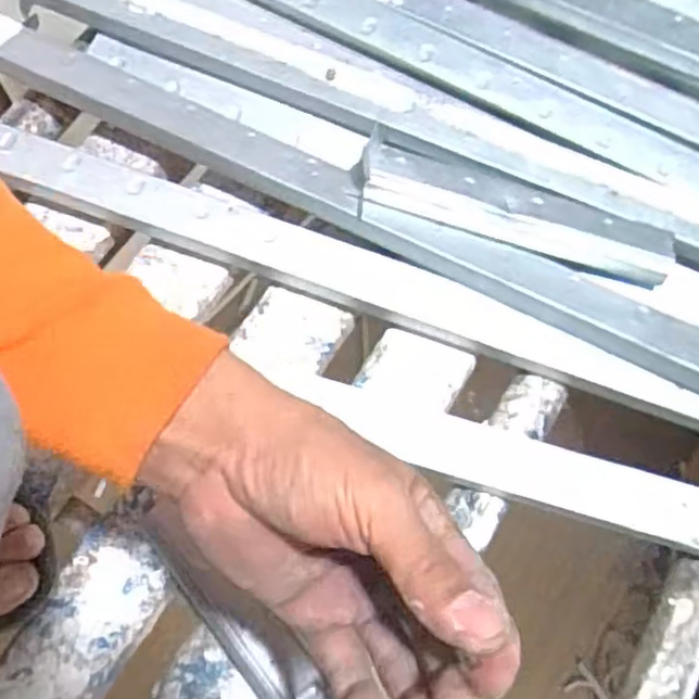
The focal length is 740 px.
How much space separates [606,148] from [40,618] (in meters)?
0.513

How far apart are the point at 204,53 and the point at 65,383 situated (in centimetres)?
38.7

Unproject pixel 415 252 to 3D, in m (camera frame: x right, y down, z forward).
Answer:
(0.047, -0.070, 0.532)

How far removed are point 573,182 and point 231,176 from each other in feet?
0.821

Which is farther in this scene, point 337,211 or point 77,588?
point 337,211

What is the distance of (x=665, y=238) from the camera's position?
0.518 meters

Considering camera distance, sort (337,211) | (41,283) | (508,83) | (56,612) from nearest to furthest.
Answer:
(41,283) → (56,612) → (337,211) → (508,83)

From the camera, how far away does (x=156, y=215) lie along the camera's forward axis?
1.769ft

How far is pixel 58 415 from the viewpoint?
282mm

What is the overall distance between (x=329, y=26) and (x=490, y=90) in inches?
5.47

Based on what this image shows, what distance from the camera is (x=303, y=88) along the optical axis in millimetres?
565

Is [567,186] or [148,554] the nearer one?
[148,554]

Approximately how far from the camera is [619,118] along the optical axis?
1.902 feet

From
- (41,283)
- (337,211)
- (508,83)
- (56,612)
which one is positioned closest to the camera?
(41,283)

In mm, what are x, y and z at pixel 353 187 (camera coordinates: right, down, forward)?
(3, -115, 526)

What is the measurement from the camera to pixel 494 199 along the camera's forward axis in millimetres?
524

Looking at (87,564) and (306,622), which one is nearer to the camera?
(306,622)

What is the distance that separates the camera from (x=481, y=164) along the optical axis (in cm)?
53.7

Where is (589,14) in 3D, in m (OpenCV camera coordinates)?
(0.192, -0.268, 0.592)

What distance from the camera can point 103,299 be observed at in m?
0.279

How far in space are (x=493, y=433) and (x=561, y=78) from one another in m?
0.296

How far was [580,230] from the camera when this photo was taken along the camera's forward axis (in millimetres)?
517

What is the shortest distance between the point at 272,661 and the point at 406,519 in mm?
241
